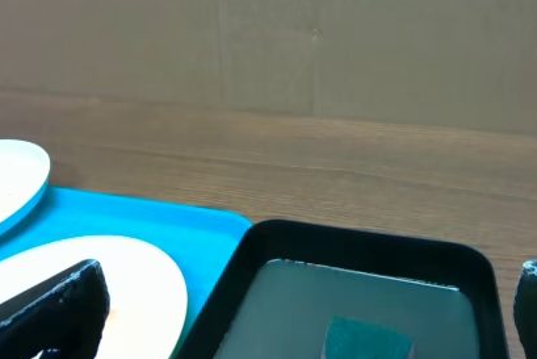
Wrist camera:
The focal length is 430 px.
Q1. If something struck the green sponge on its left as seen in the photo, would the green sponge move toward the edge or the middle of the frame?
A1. The edge

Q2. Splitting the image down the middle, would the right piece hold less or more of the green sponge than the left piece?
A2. More

